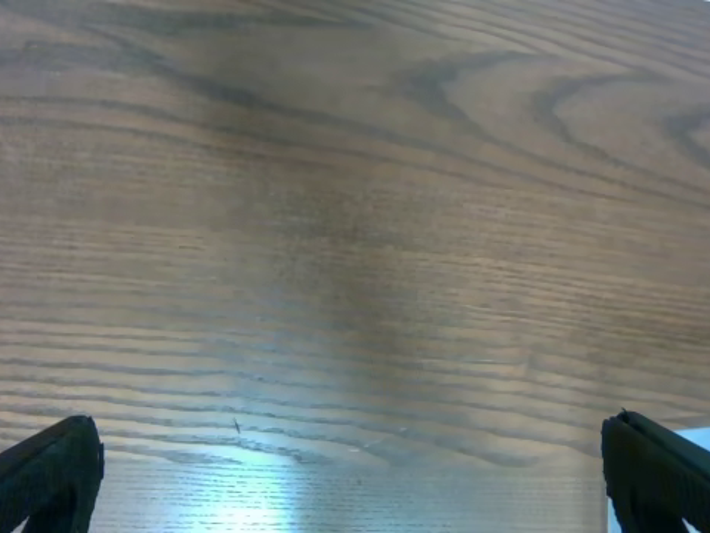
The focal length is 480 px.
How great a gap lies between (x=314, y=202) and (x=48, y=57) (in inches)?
7.13

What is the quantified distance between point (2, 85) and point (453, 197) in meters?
0.285

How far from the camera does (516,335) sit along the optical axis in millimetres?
330

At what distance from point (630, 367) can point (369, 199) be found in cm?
22.7

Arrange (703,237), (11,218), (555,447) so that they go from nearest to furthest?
(11,218) → (555,447) → (703,237)

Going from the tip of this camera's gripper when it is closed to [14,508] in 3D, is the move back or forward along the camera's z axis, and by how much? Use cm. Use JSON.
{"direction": "back", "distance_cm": 2.8}

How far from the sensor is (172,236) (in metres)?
0.300

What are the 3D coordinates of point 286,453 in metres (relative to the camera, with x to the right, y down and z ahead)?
(-0.043, 0.119, 0.306)

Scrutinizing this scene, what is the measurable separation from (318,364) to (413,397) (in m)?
0.067

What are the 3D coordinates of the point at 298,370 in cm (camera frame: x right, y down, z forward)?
(-3.6, 6.7, 30.8)

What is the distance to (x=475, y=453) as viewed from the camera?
32.3cm

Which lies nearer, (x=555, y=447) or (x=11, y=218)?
(x=11, y=218)

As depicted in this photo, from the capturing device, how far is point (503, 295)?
0.329 meters

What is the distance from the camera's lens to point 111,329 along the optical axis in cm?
29.4

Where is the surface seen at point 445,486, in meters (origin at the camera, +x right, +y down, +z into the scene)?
(0.061, 0.148, 0.320)

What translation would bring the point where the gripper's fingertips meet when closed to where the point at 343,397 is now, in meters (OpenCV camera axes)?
(-0.009, 0.051, 0.217)

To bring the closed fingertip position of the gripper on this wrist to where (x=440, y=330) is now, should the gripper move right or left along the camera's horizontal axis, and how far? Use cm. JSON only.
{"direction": "right", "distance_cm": 5.5}

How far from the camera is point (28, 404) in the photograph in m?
0.286

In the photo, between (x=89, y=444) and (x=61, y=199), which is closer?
(x=89, y=444)

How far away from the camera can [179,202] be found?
301 mm

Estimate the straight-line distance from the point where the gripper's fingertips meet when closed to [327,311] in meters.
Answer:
0.218

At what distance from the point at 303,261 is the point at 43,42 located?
0.670 feet

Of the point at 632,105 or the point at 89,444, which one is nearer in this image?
the point at 89,444

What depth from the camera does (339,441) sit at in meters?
0.311

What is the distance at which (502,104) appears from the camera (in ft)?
1.096

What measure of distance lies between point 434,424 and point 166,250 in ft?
0.675

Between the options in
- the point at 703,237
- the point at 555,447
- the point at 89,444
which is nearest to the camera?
the point at 89,444
